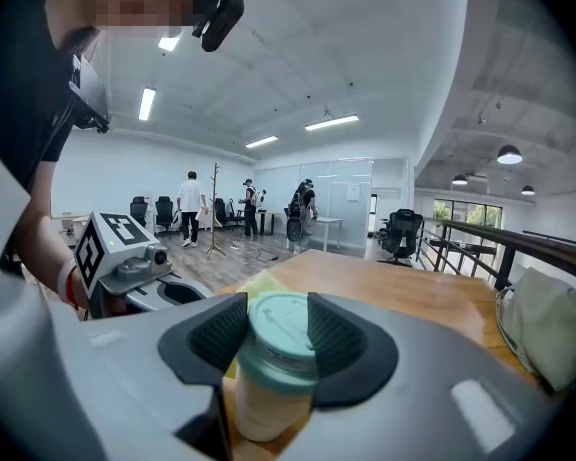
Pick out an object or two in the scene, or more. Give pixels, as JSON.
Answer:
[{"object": "drink container", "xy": [278, 364]}]

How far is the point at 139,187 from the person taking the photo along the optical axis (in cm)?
280.7

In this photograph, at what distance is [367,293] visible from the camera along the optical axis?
18.41 inches

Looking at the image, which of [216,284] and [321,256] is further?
[216,284]

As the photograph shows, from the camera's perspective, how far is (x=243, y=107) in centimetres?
326.1

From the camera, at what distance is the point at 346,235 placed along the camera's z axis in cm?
397.6

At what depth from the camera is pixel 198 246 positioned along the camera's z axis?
2989 millimetres

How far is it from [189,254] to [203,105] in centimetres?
389.2

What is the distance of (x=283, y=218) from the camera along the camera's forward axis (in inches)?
190.27

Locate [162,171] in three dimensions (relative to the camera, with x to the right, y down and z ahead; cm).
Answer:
(-351.5, -162.5, 323.3)

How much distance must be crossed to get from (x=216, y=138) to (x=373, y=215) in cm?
616.9

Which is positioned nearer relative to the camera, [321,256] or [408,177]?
[321,256]

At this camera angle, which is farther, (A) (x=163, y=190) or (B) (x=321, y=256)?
(A) (x=163, y=190)

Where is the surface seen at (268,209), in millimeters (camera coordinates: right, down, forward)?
(-686, -739, 5233)

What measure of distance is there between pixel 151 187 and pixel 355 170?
555.3cm

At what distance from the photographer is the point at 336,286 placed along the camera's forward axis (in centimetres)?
51.7

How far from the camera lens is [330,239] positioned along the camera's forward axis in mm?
4097

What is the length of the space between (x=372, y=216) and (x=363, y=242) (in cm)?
215.1
